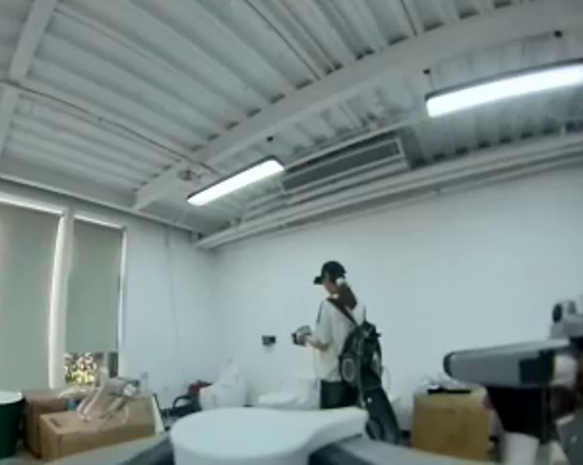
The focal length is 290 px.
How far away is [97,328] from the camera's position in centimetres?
292.0

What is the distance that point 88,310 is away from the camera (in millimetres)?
2877

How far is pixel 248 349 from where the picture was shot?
13.009ft

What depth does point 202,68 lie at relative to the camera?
200.3 centimetres

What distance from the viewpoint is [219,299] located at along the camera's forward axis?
4.53 meters

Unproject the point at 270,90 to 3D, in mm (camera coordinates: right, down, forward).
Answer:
(-139, -1150, 2325)

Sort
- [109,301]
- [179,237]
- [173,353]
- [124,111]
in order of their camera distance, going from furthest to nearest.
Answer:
[179,237] → [173,353] → [109,301] → [124,111]

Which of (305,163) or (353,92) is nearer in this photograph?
(353,92)

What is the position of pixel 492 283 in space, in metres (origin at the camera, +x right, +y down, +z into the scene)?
(2.040, 0.435, 2.756)

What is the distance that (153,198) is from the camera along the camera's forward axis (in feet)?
10.84

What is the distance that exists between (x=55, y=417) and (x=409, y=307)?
138.46 inches

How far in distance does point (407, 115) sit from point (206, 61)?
1700 mm

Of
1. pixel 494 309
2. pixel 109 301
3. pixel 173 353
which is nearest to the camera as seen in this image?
pixel 494 309

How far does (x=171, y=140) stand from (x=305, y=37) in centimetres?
156.3

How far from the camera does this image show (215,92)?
224.8 centimetres

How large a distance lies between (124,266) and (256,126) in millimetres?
2506

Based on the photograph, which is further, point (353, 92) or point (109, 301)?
point (109, 301)

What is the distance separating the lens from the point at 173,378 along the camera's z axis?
3510mm

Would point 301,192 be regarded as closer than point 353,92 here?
No

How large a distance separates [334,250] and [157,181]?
2.33 m

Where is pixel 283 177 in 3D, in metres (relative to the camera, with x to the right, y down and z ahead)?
(-0.079, -0.625, 3.369)

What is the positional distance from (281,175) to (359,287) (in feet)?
5.21

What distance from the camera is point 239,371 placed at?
3.60 meters
